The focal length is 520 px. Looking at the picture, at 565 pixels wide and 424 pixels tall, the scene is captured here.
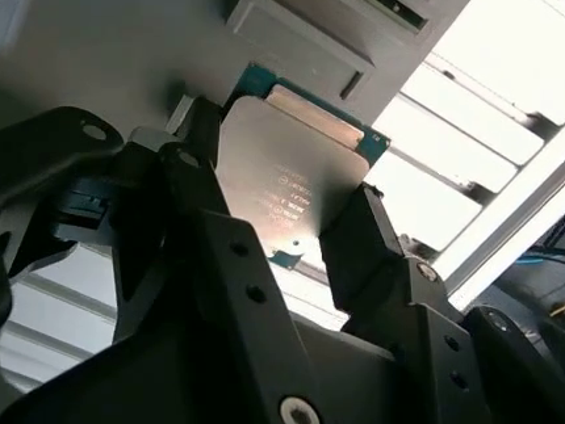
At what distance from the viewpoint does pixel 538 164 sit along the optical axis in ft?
0.799

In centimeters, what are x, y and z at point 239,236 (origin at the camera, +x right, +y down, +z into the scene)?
(-0.7, 0.4, 8.9)

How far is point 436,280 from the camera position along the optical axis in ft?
0.399

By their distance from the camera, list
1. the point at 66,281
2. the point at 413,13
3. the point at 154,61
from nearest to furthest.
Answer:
the point at 413,13 < the point at 154,61 < the point at 66,281

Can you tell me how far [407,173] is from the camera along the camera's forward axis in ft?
0.797

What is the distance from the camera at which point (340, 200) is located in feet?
0.484

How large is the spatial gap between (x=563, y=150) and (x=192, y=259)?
0.213m

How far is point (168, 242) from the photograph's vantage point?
93 millimetres

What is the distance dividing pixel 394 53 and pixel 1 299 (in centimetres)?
17.8

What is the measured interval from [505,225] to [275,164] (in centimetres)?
16.5

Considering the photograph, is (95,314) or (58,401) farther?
(95,314)

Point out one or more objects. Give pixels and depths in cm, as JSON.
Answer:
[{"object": "cpu", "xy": [281, 175], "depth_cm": 14.2}]

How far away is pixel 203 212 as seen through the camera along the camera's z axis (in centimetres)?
9.0

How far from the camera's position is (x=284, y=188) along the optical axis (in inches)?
5.66

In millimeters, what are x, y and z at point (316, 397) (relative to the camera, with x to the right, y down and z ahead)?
(4, 24, 67)

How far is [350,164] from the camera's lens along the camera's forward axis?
0.142 metres

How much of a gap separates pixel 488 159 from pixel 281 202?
0.135 meters

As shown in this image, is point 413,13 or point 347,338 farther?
point 413,13
